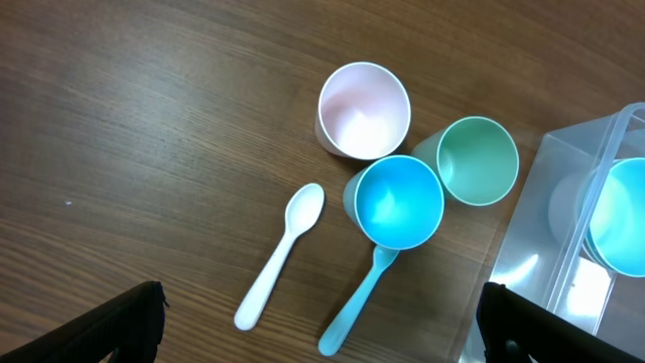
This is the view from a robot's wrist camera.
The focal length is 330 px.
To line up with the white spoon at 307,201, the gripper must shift left.
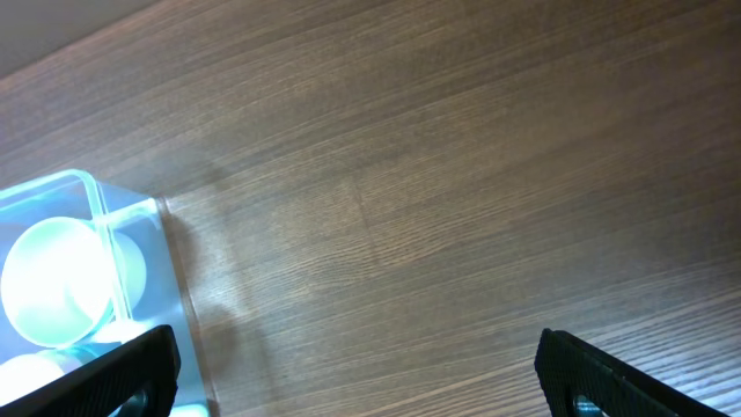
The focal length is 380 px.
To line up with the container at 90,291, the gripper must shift left.
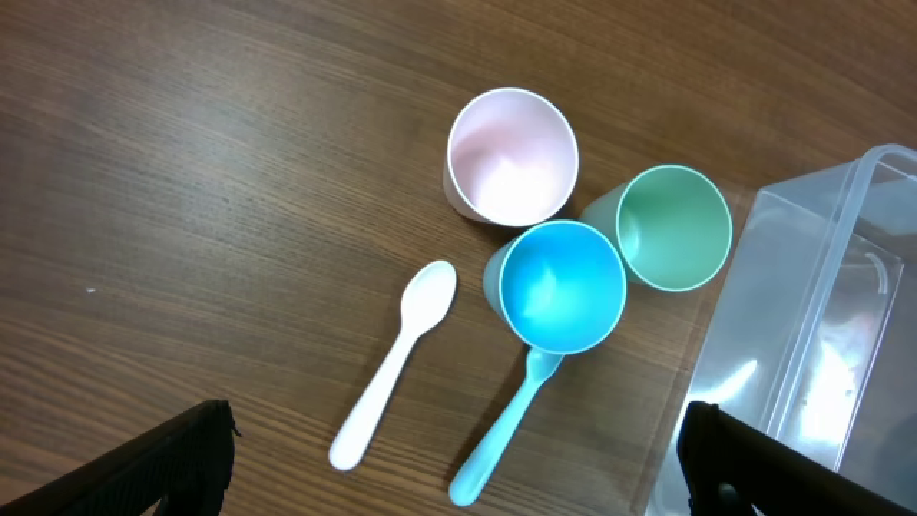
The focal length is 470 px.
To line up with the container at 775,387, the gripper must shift right.
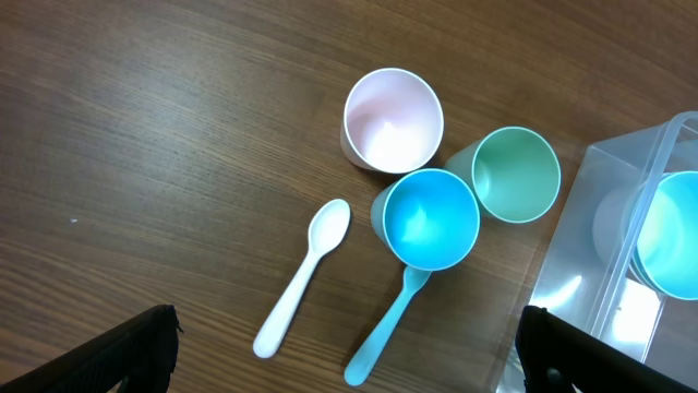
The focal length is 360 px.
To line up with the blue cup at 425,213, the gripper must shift right.
